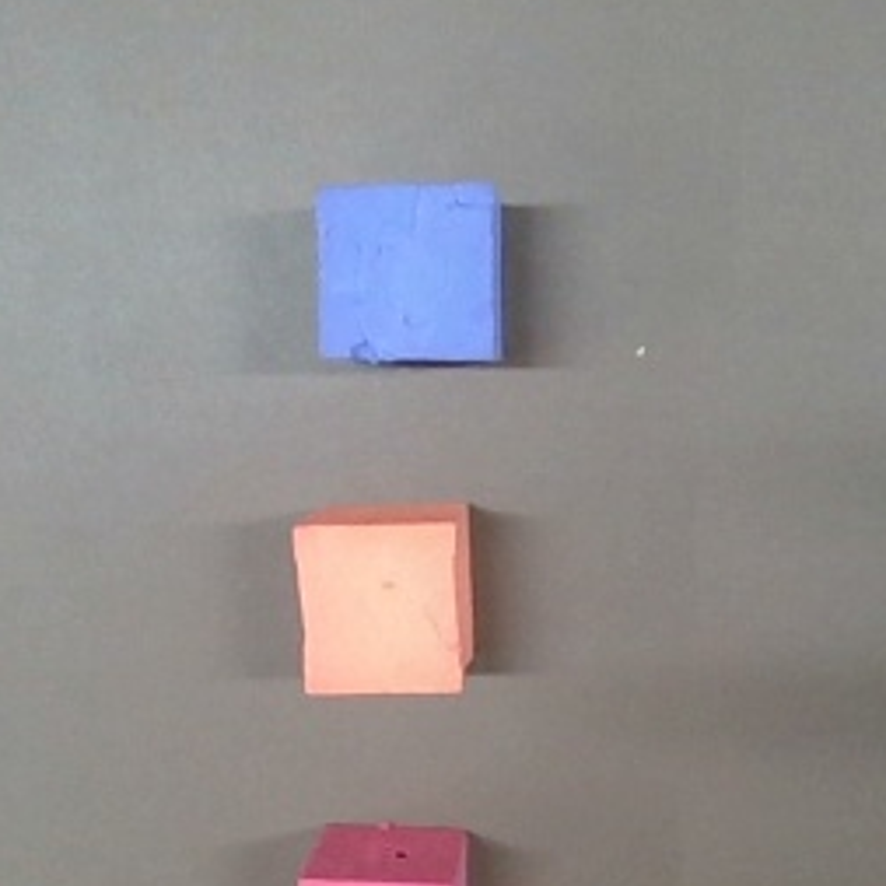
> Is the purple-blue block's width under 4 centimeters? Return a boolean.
False
